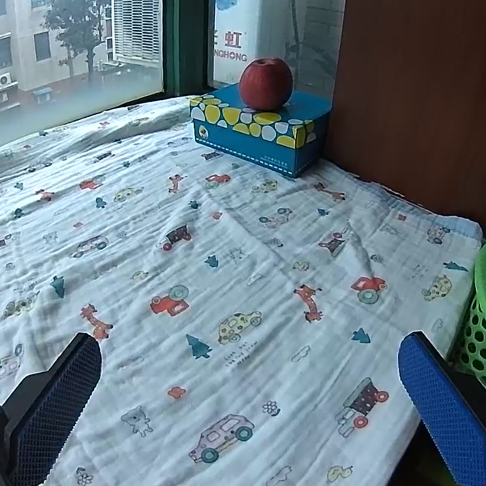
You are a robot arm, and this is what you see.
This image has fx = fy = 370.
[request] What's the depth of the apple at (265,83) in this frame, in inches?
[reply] 20.8
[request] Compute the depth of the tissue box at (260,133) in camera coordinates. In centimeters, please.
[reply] 55.1
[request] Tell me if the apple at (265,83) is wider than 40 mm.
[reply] yes
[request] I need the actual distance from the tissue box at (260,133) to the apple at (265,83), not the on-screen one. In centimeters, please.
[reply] 7.9
